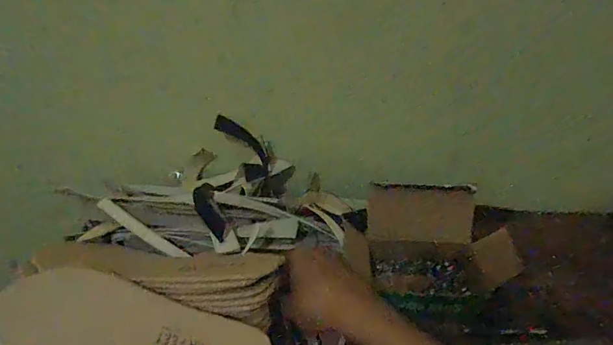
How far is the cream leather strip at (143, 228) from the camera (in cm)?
42.7
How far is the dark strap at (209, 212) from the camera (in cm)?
43.4
